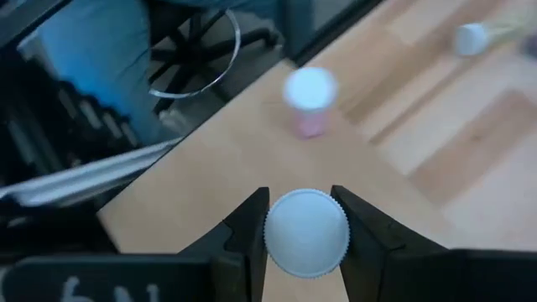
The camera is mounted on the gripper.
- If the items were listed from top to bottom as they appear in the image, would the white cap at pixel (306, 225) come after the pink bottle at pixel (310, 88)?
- Yes
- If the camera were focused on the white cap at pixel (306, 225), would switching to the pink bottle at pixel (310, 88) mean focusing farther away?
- Yes
